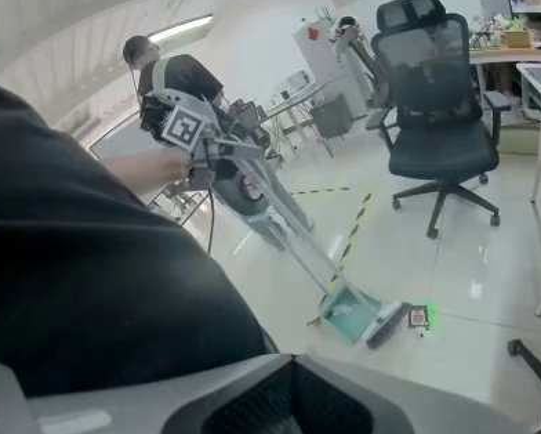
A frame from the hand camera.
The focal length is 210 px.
What is the range offset of the spot at pixel (286, 148) behind the spot at pixel (394, 129)? Tell me briefly. Around 1.69 metres, I think.
which is deeper the spot at pixel (399, 224) or the spot at pixel (304, 178)
Tell me briefly. That would be the spot at pixel (304, 178).
How far away from the viewer does the spot at pixel (409, 264) sit? Tell me briefly. I'd say 0.93 metres.
Distance between the spot at pixel (123, 100) and the spot at pixel (290, 267) please
Tell me briefly. They're about 5.50 metres apart.
